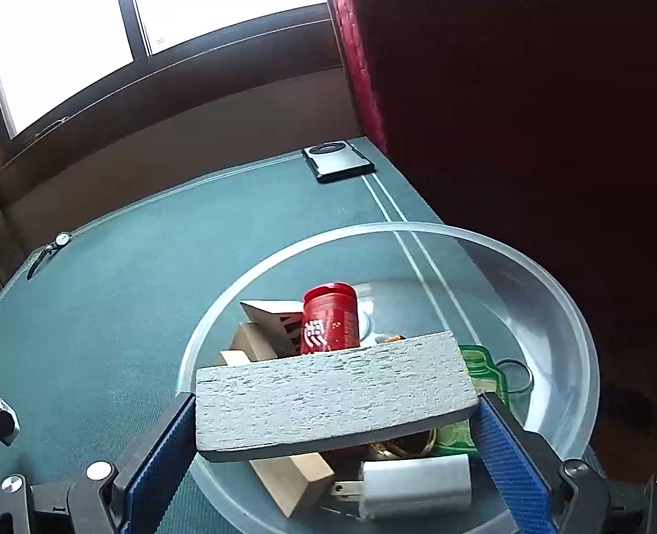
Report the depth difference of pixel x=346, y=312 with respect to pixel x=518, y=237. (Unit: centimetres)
-41.0 cm
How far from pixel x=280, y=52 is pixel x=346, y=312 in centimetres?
66.4 cm
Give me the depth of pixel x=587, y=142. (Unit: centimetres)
51.3 cm
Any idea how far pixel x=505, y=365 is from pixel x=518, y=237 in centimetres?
50.3 cm
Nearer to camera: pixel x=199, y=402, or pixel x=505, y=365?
Pixel x=199, y=402
